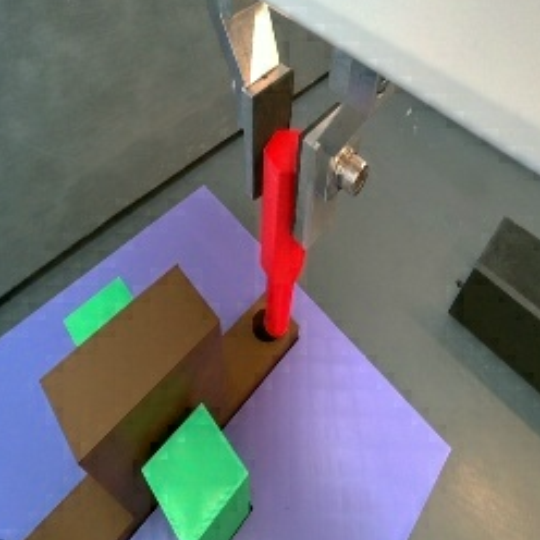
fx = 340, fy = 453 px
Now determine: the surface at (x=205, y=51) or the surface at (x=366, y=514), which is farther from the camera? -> the surface at (x=205, y=51)
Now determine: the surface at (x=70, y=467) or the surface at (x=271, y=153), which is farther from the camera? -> the surface at (x=70, y=467)
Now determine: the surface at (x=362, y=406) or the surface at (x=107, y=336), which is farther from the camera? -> the surface at (x=362, y=406)
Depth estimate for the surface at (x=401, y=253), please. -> roughly 339 millimetres
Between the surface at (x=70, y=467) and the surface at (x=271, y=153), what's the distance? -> roughly 162 millimetres
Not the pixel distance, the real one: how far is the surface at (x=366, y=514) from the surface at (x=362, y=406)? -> roughly 45 millimetres
